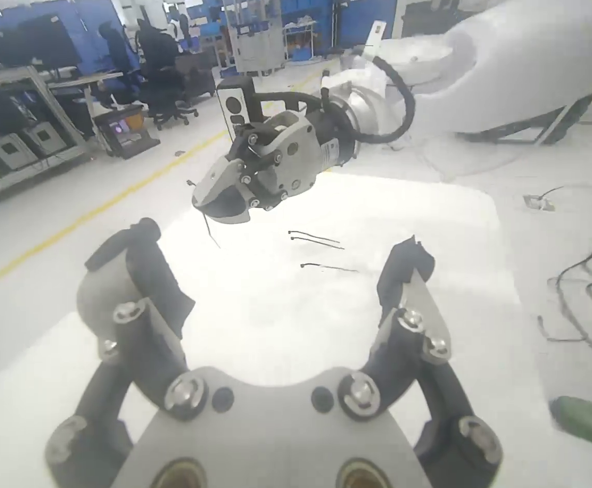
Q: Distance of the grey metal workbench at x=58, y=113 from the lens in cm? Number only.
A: 213
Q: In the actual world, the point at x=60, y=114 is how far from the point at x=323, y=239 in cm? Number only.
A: 331
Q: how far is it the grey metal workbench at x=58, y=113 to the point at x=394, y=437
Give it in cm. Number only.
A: 351
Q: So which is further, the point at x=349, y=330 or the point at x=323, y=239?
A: point at x=323, y=239
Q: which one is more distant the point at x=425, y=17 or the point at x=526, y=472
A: point at x=425, y=17
